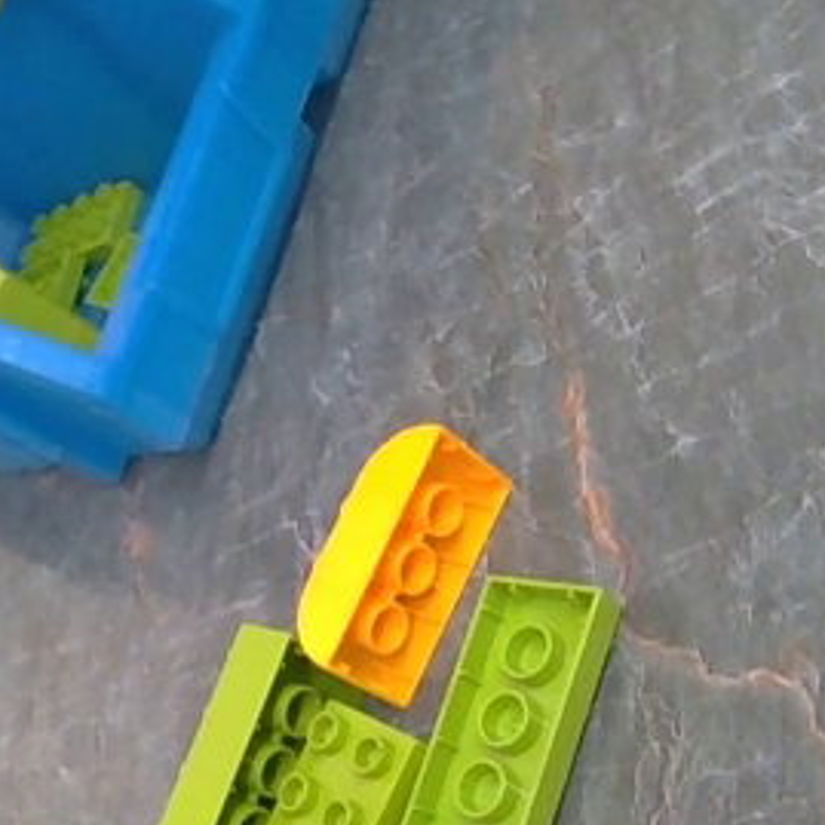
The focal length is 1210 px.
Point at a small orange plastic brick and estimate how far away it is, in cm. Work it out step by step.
Location: (421, 510)
Edge pixels: (344, 675), (455, 436)
Size in pixels = sqrt((455 - 344)^2 + (675 - 436)^2) = 264 px
Real size: about 6.3 cm
Depth = focal length * real size / size in pixels = 1210 * 6.3 / 264 = 28.9 cm
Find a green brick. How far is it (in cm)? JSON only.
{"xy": [538, 648], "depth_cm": 26.8}
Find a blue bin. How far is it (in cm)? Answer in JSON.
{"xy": [164, 53], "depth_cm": 42.3}
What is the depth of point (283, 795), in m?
0.284
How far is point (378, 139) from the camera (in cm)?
41.0
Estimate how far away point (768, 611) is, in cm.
24.4
